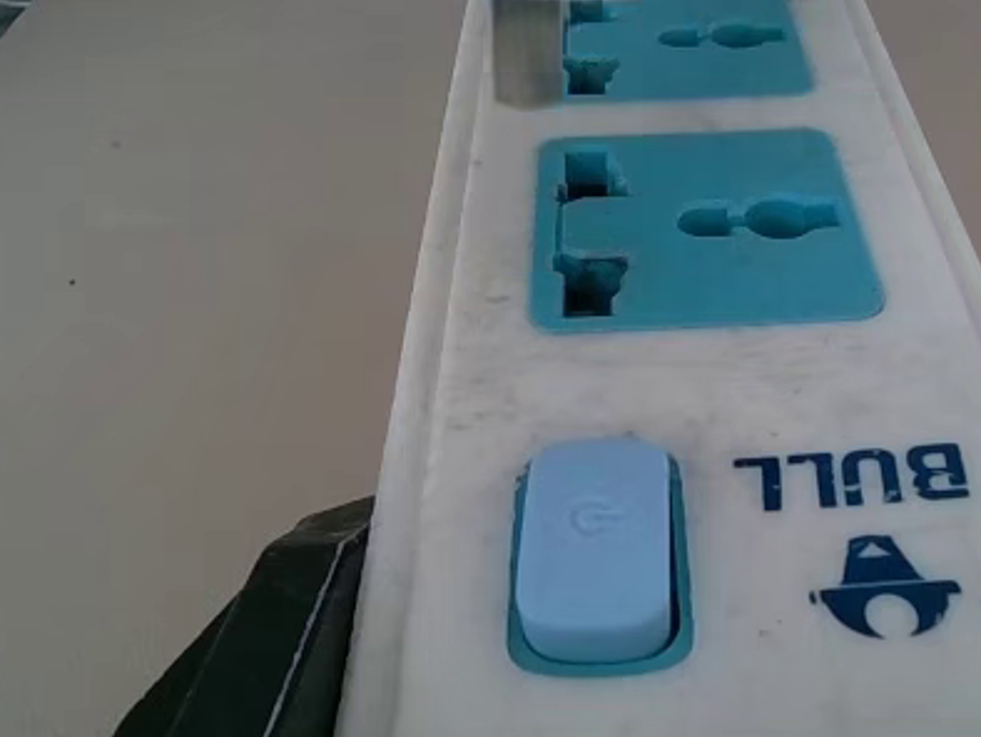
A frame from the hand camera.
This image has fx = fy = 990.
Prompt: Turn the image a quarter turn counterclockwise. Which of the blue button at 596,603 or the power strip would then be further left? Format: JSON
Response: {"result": "the power strip"}

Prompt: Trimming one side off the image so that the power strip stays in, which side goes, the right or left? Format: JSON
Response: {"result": "left"}

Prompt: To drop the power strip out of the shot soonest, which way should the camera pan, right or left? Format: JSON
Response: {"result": "left"}

